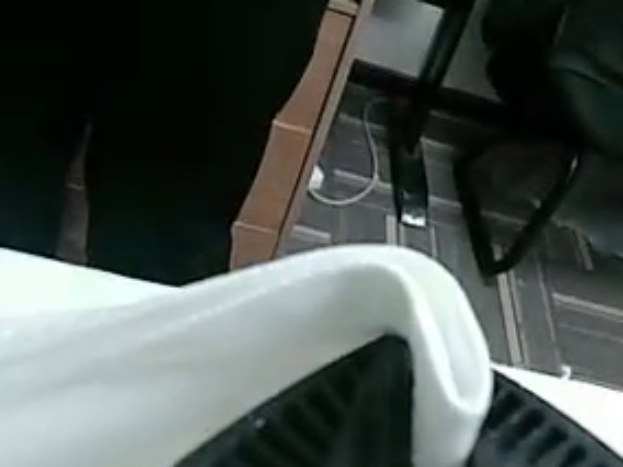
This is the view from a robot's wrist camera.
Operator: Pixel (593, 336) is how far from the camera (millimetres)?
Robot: Close to 1820mm.
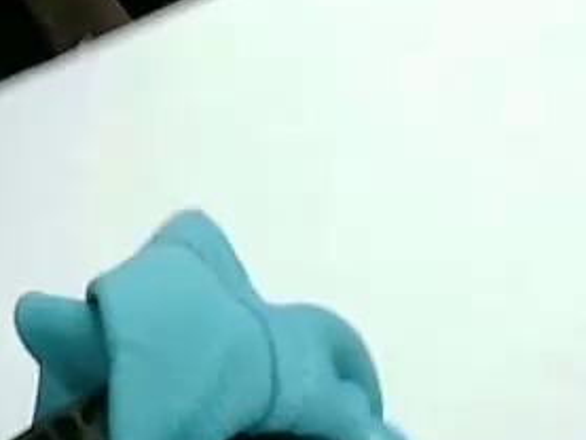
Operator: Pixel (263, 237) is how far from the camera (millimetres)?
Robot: Close to 376mm.
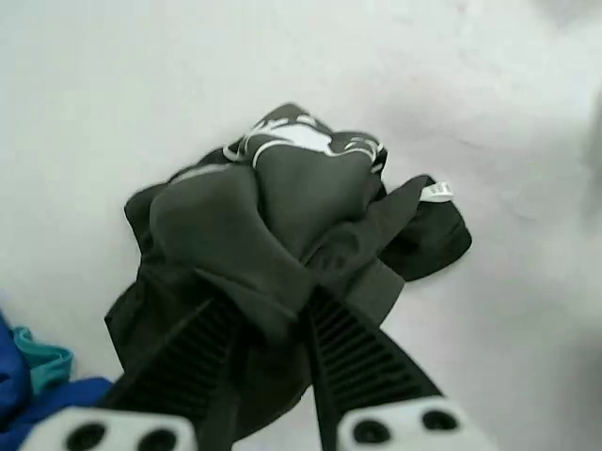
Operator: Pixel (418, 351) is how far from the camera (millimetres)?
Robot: Close to 261mm.
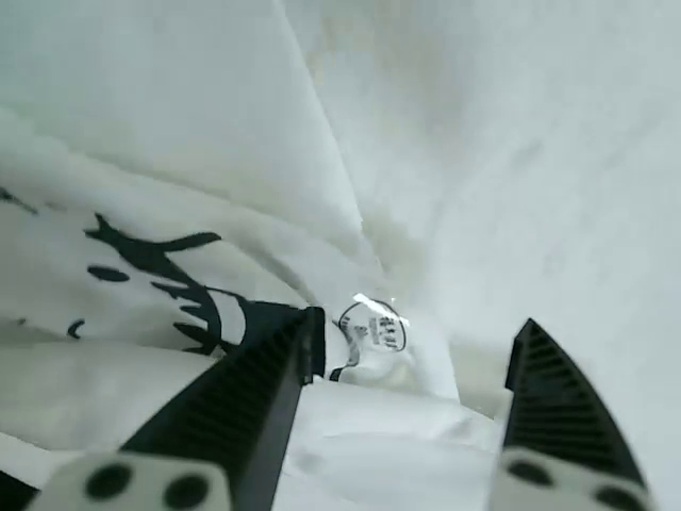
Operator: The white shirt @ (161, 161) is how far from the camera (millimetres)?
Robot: Close to 153mm.
